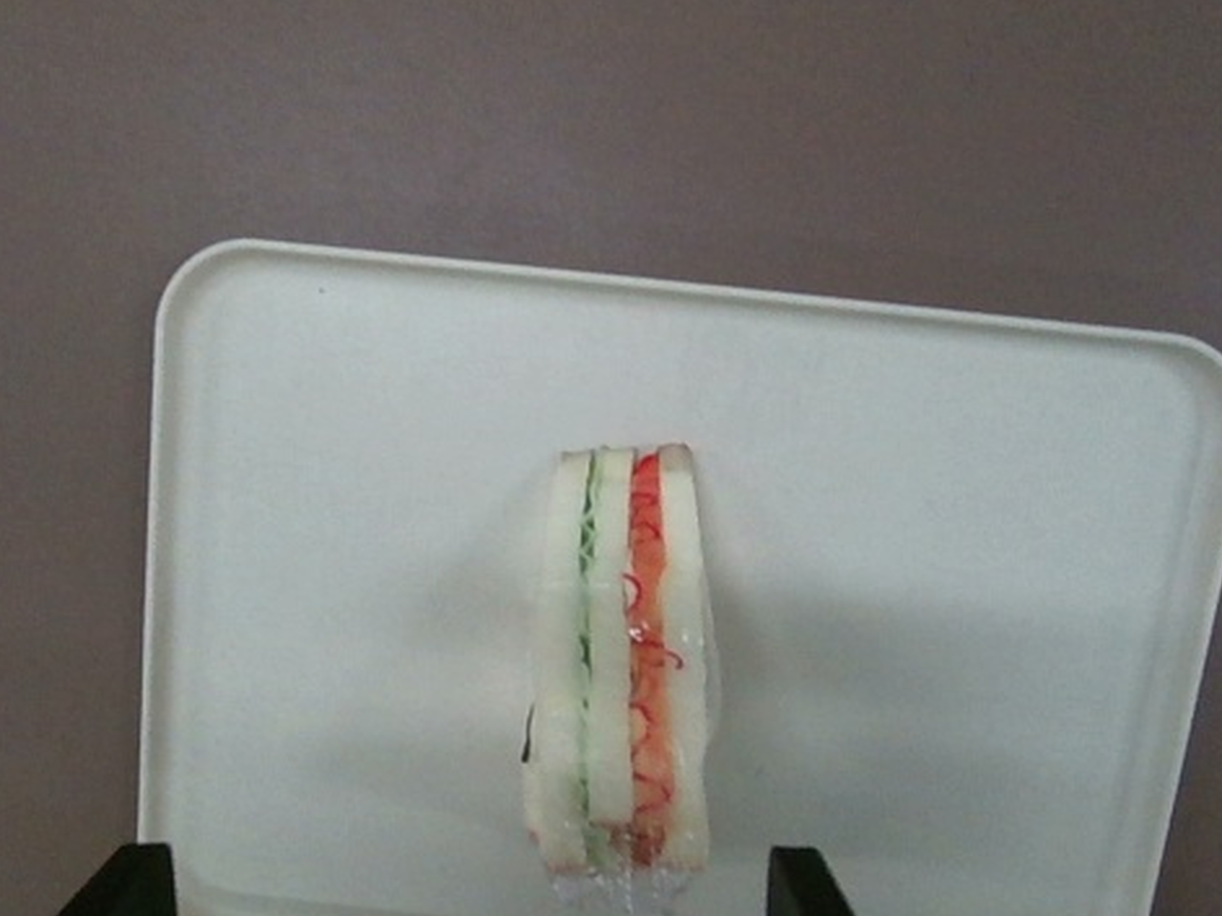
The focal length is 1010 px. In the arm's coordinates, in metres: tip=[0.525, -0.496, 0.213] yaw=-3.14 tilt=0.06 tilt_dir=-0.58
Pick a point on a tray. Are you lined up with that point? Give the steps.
Tray: pixel (367, 473)
Spot straight below the gripper: (537, 644)
Error right in the picture ≈ -0.065 m
Error up in the picture ≈ 0.049 m
Picture right, in the arm's axes = (cos(yaw), sin(yaw)) = (cos(-3.14), sin(-3.14)) = (-1.000, -0.002)
Picture up, in the arm's axes = (-sin(yaw), cos(yaw)) = (0.002, -1.000)
Move = error right · picture right + error up · picture up = -0.065 · (-1.000, -0.002) + 0.049 · (0.002, -1.000) = (0.065, -0.049) m
Target = tip + move = (0.525, -0.496) + (0.065, -0.049) = (0.590, -0.545) m
Distance to move = √(0.065² + (-0.049)²) = 0.081 m
Lined up (within 0.02 m)? 0.081 ≥ 0.02, so no
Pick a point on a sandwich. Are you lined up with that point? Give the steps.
Sandwich: pixel (621, 668)
Spot straight below the gripper: (537, 644)
Error right in the picture ≈ 0.025 m
Error up in the picture ≈ -0.005 m
Picture right, in the arm's axes = (cos(yaw), sin(yaw)) = (cos(-3.14), sin(-3.14)) = (-1.000, -0.002)
Picture up, in the arm's axes = (-sin(yaw), cos(yaw)) = (0.002, -1.000)
Move = error right · picture right + error up · picture up = 0.025 · (-1.000, -0.002) + (-0.005) · (0.002, -1.000) = (-0.025, 0.005) m
Target = tip + move = (0.525, -0.496) + (-0.025, 0.005) = (0.500, -0.491) m
Distance to move = √((-0.025)² + 0.005²) = 0.025 m
Lined up (within 0.02 m)? 0.025 ≥ 0.02, so no
